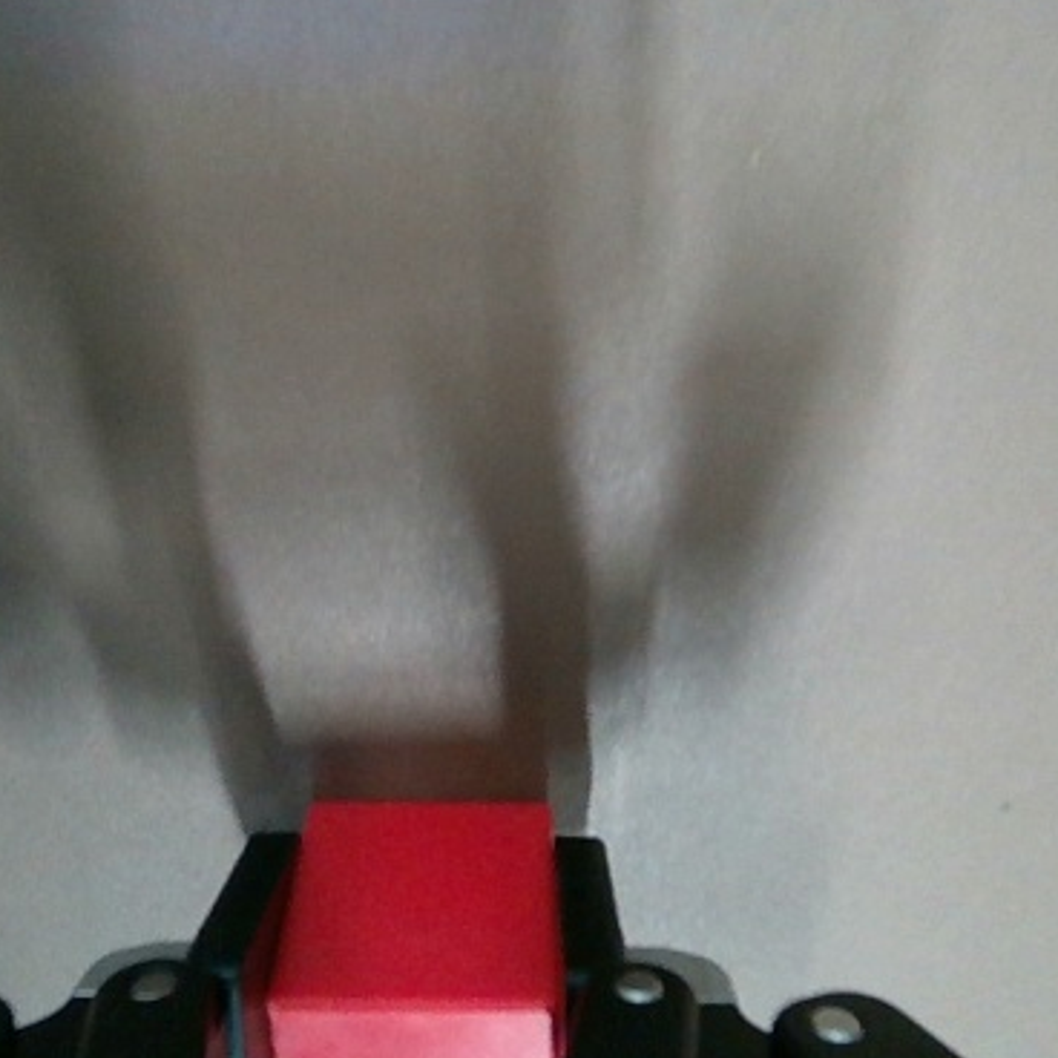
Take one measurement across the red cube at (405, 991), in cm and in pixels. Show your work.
Actual size ~ 3.2 cm
Opposite edges: (271, 991), (562, 991)
Size in the image = 562 - 271 = 291 px
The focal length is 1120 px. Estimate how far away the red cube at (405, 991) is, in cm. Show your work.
Distance = focal length * actual size / size in the image = 1120 * 3.2 / 291 = 12.3 cm
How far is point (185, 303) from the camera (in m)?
0.13
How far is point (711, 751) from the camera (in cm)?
16.0
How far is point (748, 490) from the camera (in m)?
0.14
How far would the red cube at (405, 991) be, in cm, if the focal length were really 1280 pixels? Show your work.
Distance = focal length * actual size / size in the image = 1280 * 3.2 / 291 = 14.1 cm
